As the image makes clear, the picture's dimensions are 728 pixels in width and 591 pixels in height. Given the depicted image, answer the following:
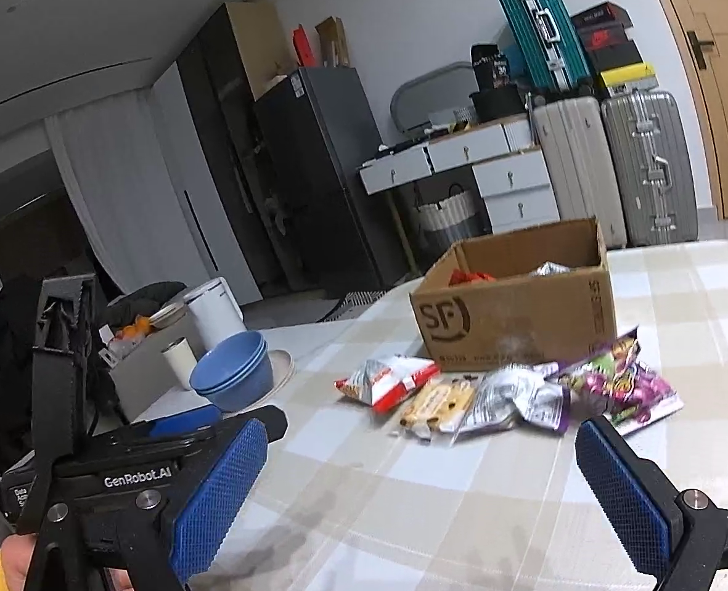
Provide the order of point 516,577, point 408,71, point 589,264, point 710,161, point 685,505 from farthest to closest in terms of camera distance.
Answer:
point 408,71
point 710,161
point 589,264
point 516,577
point 685,505

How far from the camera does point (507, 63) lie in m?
1.467

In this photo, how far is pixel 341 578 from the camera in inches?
8.37

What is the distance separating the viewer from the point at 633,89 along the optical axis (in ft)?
3.903

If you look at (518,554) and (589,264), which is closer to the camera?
(518,554)

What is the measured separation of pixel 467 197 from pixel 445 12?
1.245 m

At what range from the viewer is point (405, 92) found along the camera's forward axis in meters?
2.132

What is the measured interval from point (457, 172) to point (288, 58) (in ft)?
5.328

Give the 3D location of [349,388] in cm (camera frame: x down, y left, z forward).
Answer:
(10.5, 1.8, 42.1)

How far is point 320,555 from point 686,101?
7.938 ft

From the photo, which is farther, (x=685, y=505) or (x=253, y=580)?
(x=253, y=580)

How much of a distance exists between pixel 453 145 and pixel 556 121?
518 millimetres

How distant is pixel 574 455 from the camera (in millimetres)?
230

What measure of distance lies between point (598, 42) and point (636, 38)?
0.458m

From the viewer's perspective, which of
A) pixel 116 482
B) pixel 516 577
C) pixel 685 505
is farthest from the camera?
pixel 516 577

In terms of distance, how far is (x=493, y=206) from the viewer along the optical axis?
1750mm

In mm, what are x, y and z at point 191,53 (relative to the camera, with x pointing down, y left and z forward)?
(-2013, 1528, 2456)

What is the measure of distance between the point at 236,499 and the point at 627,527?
101 millimetres

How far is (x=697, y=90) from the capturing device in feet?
3.996

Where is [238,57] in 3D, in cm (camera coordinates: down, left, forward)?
(-170.3, 96.4, 222.7)

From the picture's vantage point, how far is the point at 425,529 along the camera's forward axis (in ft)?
0.758

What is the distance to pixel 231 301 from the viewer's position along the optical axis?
1.132 m

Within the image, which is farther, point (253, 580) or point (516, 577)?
point (253, 580)
